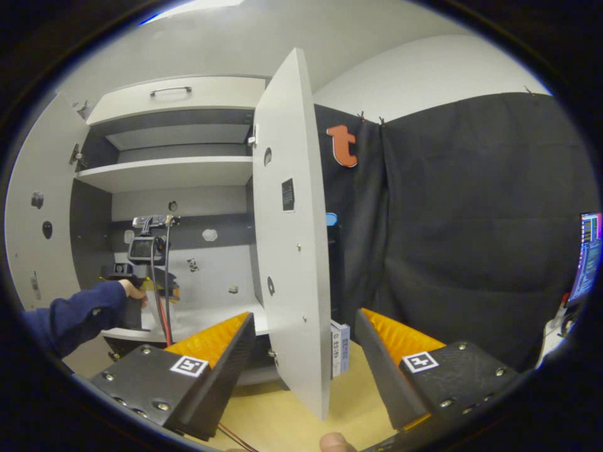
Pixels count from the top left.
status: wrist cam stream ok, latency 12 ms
How distant is the cabinet at column 176, row 188 from the point at column 339, row 348?
Answer:
31.1 inches
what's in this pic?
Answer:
A wide-angle view of an open white and grey cabinet beside a black curtain, with two black and orange gripper fingers in the foreground.
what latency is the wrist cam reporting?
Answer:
The wrist cam latency is 12 ms.
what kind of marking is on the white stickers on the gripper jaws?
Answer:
black-and-white square fiducial-style pattern
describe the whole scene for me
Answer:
An open cabinet with pale doors stands on the left, and a dark-sleeved arm is reaching toward it, near a device with cables. Black fabric hangs on the right with a reddish letter t near its left side. Gripper fingers point in from the bottom over a light wooden surface.
Measured from the camera, is the black cloth wall at column 465, row 220 farther than the cabinet at column 176, row 188? Return a boolean.
Answer:
true
I'm checking: the spot at pixel column 430, row 246 further than 80 inches from the camera? Return a boolean.
Answer:
false
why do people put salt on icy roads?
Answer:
Salt lowers the freezing point of water, so the ice melts and the road gets less slippery.
Say the depth of the point at column 339, row 348.
Answer:
20.9 inches
